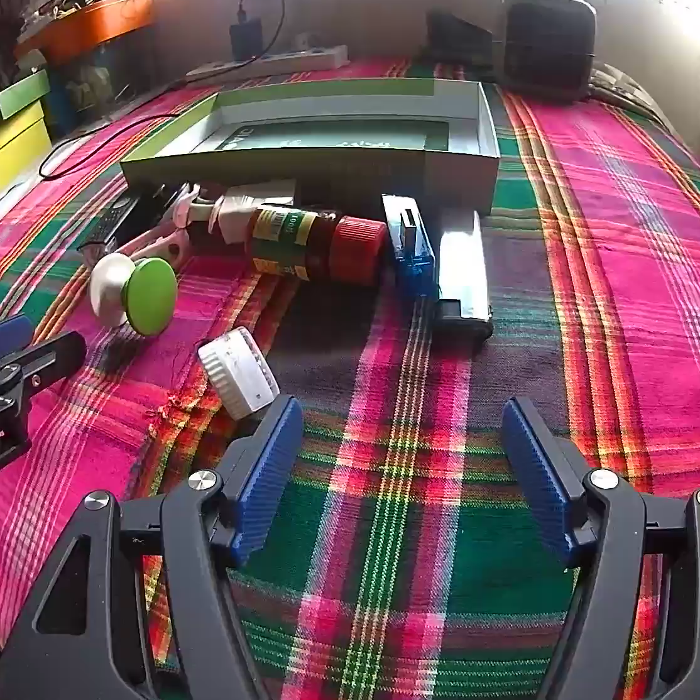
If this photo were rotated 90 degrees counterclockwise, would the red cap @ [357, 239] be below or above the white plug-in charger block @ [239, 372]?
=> Above.
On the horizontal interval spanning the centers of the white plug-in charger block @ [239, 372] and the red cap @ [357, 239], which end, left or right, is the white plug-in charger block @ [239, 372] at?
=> Left.
